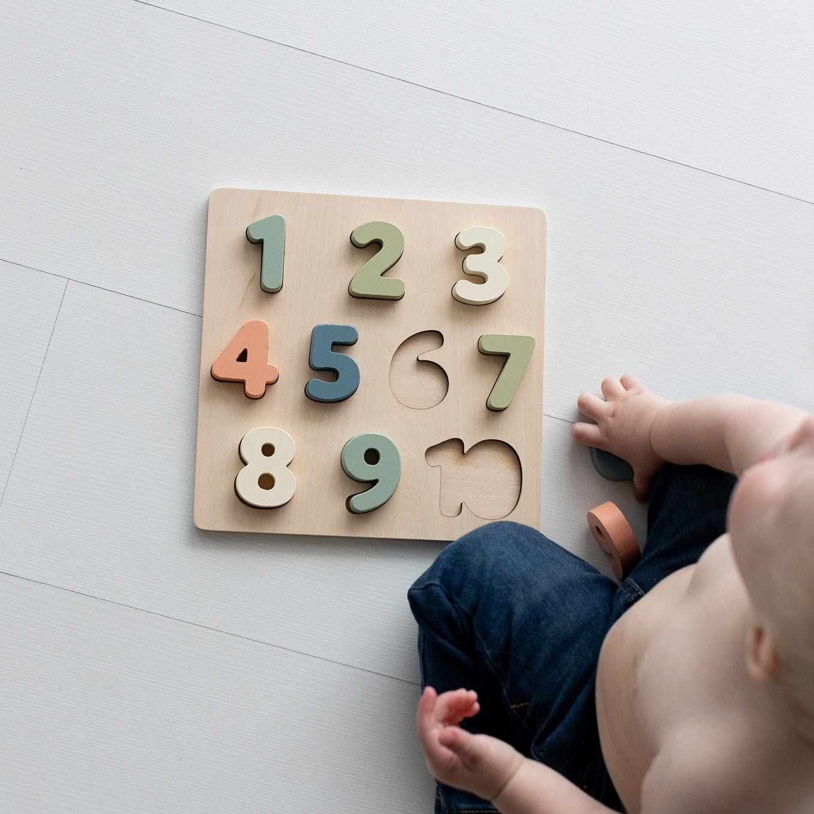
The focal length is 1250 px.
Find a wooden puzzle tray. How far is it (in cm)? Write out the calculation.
Position in the image: (370, 365)
Edges: (199, 416), (544, 313)
Span in pixels = √((544 - 199)² + (416 - 313)²) = 360 px
Real span ≈ 23.5 cm
Depth = focal length × real span / span in pixels = 1250 × 23.5 / 360 = 81.6 cm
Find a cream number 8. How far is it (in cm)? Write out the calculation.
Position in the image: (265, 468)
Edges: (264, 508), (268, 427)
Span in pixels = √((268 - 264)² + (508 - 427)²) = 81 px
Real span ≈ 5.2 cm
Depth = focal length × real span / span in pixels = 1250 × 5.2 / 81 = 80.2 cm
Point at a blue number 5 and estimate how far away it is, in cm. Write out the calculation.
Position in the image: (332, 363)
Edges: (331, 400), (333, 325)
Span in pixels = √((333 - 331)² + (400 - 325)²) = 75 px
Real span ≈ 4.9 cm
Depth = focal length × real span / span in pixels = 1250 × 4.9 / 75 = 81.7 cm
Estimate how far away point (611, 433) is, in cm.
80.6
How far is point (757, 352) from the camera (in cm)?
84.8
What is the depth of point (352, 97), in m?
0.842
